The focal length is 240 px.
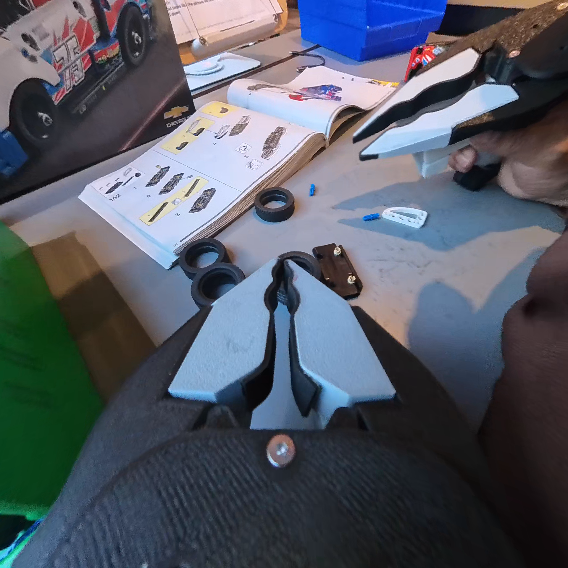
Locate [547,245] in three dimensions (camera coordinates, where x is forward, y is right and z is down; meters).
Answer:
(0.215, 0.237, -0.034)

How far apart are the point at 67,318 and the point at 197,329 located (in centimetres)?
19.2

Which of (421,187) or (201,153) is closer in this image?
(421,187)

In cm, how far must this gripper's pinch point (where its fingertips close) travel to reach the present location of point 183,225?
14.0

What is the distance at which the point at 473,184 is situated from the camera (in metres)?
0.255

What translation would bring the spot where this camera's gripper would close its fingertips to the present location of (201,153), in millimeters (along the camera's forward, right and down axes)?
(150, -105, -150)

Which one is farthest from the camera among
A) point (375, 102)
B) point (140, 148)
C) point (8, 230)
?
point (375, 102)

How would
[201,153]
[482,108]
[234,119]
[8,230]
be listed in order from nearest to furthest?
[482,108]
[8,230]
[201,153]
[234,119]

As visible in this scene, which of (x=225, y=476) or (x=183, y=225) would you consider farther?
(x=183, y=225)

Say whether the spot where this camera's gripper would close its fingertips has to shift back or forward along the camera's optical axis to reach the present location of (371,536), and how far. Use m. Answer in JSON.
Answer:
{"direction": "back", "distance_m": 0.113}

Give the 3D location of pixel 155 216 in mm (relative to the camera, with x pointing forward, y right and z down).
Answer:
(253, -137, -71)

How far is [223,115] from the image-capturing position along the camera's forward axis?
0.338m

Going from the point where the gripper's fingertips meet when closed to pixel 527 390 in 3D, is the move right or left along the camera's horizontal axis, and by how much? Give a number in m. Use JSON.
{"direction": "right", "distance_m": 0.136}

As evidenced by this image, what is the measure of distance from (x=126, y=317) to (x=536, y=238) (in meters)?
0.373

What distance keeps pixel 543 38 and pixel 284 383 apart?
0.958 feet

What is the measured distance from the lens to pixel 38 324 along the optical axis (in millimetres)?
153

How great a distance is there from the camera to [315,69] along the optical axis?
0.492 meters

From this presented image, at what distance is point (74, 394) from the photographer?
137 mm

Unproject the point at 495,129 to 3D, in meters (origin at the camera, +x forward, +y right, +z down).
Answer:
(0.166, 0.148, -0.108)

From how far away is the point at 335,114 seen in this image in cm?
30.5

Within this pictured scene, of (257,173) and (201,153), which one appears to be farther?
(201,153)

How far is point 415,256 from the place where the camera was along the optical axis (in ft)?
0.714

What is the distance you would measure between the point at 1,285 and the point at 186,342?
0.495 ft

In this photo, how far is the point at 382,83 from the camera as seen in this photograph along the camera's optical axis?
1.462ft

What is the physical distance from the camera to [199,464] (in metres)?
0.048

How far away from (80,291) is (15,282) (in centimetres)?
5.3

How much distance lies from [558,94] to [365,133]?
0.388 feet
